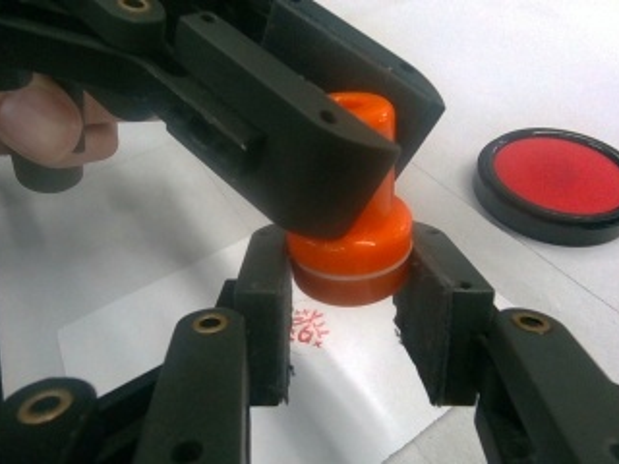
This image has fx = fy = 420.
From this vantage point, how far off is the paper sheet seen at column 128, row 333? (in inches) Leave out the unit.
6.3

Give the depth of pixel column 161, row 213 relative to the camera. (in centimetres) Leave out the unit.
20.4

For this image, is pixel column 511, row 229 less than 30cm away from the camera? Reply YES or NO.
YES

